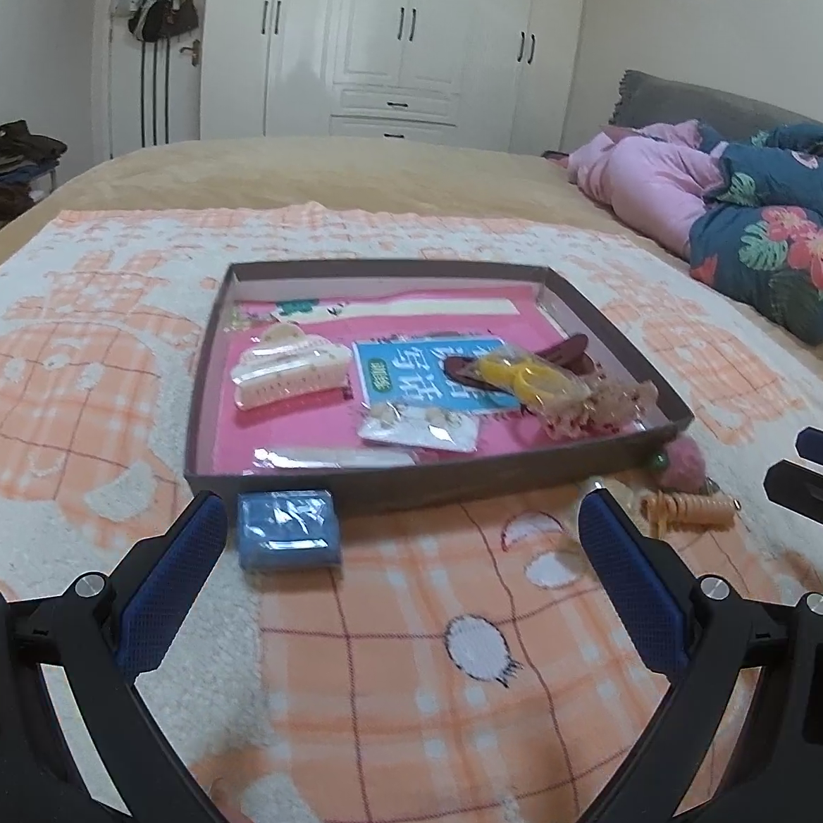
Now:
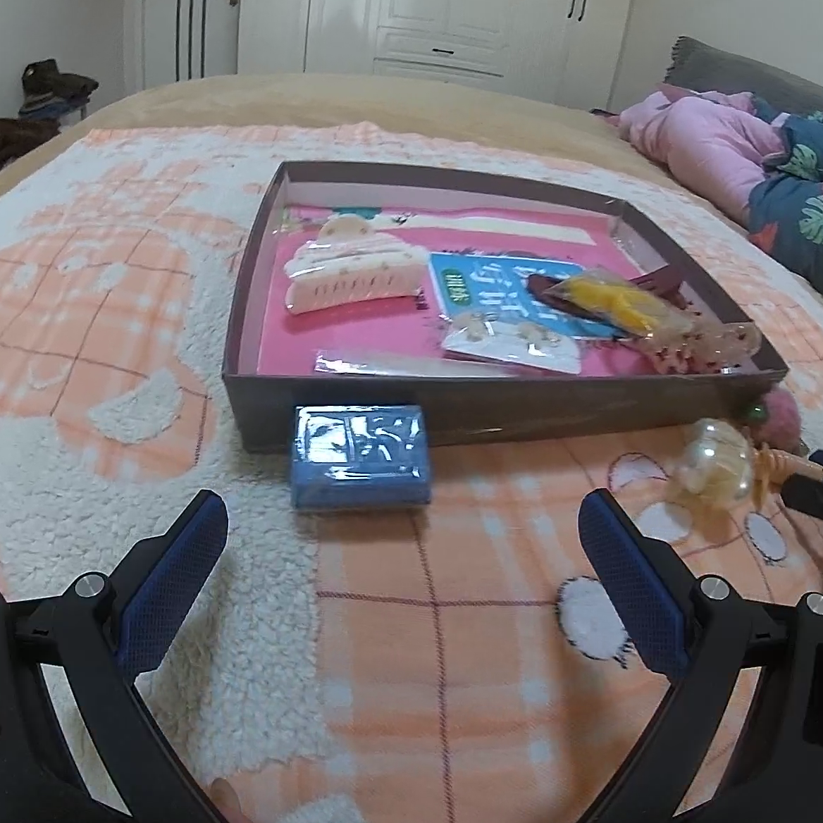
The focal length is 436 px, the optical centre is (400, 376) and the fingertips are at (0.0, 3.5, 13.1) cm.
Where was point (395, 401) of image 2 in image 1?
[313, 489]
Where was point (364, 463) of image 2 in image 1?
[289, 537]
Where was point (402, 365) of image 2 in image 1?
[324, 454]
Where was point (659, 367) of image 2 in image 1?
[552, 436]
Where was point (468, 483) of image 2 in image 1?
[377, 545]
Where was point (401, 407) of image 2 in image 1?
[317, 494]
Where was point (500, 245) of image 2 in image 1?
[426, 327]
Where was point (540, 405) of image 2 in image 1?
[437, 482]
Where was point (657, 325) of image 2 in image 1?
[550, 400]
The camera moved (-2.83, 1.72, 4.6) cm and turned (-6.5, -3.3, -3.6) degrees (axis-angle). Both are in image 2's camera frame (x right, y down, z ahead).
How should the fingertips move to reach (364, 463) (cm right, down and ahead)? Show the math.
Same point in image 1: (289, 537)
Lens distortion: too large to triangulate
Depth by eye ≈ 12.6 cm
Right of the camera = (x - centre x) × depth / focal length = (364 - 400) × 12.6 / 436 = -1.0 cm
Down from the camera = (y - centre y) × depth / focal length = (463 - 376) × 12.6 / 436 = 2.5 cm
Offset = (right, down, depth) - fingertips = (-1.0, 2.5, 12.6) - (0.0, 3.5, 13.1) = (-1.0, -1.0, -0.5) cm
Between the fingers? yes
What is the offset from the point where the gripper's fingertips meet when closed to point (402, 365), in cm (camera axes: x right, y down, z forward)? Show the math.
Same point in image 1: (324, 454)
Lens distortion: small
Without the rotation = (324, 454) rotated by (6.5, 3.3, 3.6) degrees = (347, 399)
Shift in x = 347 - 402 = -55 px
Pixels from centre = 347 - 400 = -53 px
Depth = (focal length × move right - pixels from centre × move ahead) / shift = (436 × (-2.83) - (-53) × 4.6) / (-55) = (-1233.88 - (-243.8)) / (-55) = -990.08 / (-55) = 18.0 cm
Right of the camera = (x - centre x) × depth / focal length = (402 - 400) × 18.0 / 436 = 0.1 cm
Down from the camera = (y - centre y) × depth / focal length = (365 - 376) × 18.0 / 436 = -0.5 cm
Offset = (right, down, depth) - fingertips = (0.1, -0.5, 18.0) - (0.0, 3.5, 13.1) = (0.1, -4.0, 4.9) cm
Between the fingers? no
